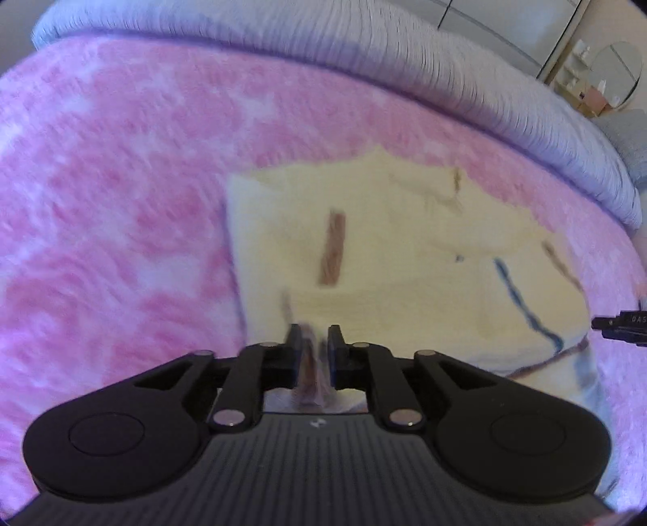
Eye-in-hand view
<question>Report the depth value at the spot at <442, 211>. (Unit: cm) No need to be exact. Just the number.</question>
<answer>27</answer>
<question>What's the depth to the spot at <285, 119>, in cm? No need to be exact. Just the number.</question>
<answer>30</answer>
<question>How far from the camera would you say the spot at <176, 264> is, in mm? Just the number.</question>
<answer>191</answer>
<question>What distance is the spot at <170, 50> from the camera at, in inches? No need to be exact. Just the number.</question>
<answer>13</answer>
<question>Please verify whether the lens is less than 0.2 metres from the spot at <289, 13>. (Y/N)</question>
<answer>N.</answer>
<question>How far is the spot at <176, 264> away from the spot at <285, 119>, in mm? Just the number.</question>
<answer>199</answer>
